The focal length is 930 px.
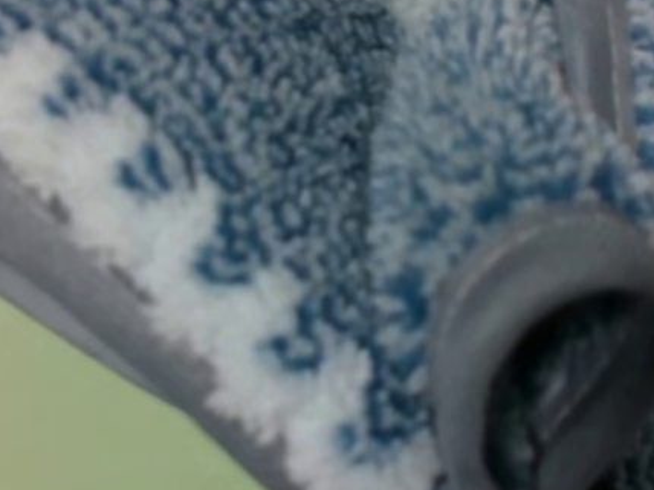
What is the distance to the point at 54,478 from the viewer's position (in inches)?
8.82

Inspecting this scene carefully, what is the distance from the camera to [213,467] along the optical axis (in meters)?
0.224

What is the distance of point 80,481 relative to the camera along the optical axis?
0.224 metres

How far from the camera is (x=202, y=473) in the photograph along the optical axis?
224mm

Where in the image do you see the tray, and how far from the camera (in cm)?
[25, 463], 22.4 cm

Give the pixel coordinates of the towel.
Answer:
[266, 159]
